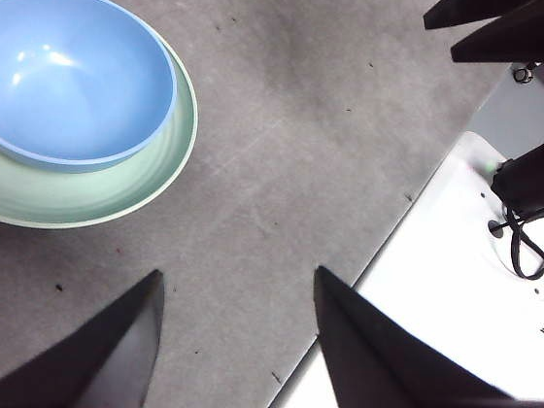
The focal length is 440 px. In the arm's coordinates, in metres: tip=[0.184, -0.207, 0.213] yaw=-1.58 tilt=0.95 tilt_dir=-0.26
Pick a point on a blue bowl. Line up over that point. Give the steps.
Blue bowl: at (61, 77)
Where the gripper would land: (144, 373)
Gap right in the picture ≈ -0.088 m
Gap up in the picture ≈ 0.203 m
Picture right, in the arm's axes = (cos(yaw), sin(yaw)) = (cos(-1.58), sin(-1.58)) = (-0.009, -1.000)
Picture up, in the arm's axes = (-sin(yaw), cos(yaw)) = (1.000, -0.009)
Move = gap right · picture right + gap up · picture up = -0.088 · (-0.009, -1.000) + 0.203 · (1.000, -0.009) = (0.204, 0.086) m
Goal = tip + move = (0.184, -0.207) + (0.204, 0.086) = (0.388, -0.121) m
Distance to move = √(0.204² + 0.086²) = 0.221 m
Lined up before the move (within 0.02 m)? 0.221 ≥ 0.02, so no
